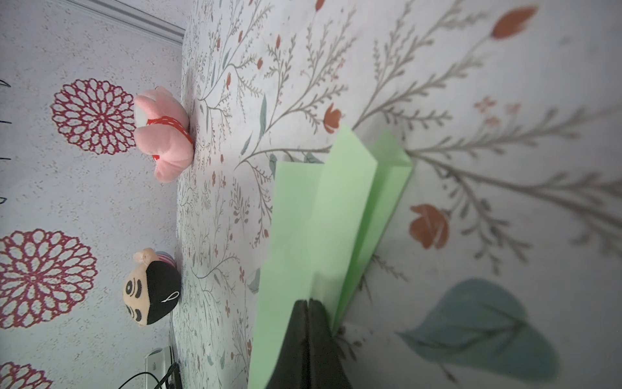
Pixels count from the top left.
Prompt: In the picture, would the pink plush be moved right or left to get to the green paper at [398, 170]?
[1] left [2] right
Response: [2] right

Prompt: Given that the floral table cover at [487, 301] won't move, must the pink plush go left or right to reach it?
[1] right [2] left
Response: [1] right

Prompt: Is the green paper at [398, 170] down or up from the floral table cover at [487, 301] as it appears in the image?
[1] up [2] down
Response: [1] up

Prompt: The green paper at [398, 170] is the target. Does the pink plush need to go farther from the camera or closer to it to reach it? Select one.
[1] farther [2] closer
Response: [2] closer

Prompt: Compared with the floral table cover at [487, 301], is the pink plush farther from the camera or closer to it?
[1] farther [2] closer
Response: [1] farther

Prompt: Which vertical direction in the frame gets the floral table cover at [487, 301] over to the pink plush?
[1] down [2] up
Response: [2] up

